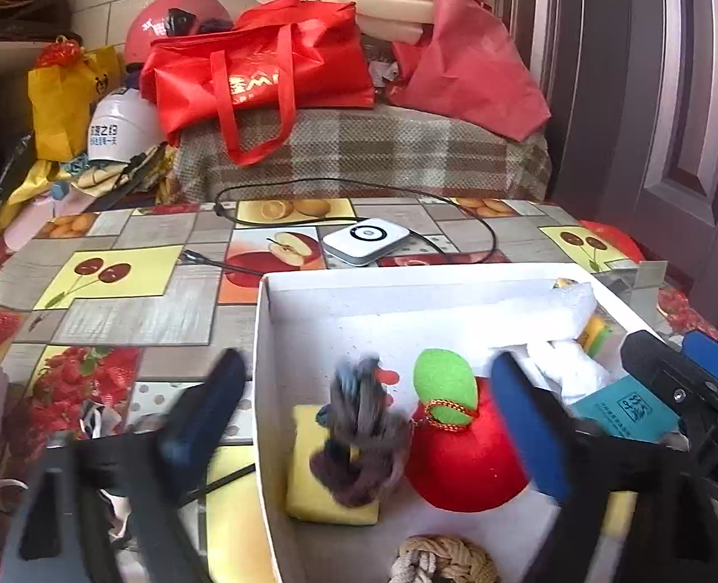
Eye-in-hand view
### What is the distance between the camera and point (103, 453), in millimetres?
57 mm.

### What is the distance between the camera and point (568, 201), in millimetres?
670 mm.

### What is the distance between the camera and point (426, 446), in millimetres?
137 mm.

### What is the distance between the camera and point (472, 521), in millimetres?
141 mm.

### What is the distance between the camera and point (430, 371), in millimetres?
156 mm.

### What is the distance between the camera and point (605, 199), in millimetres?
673 mm.

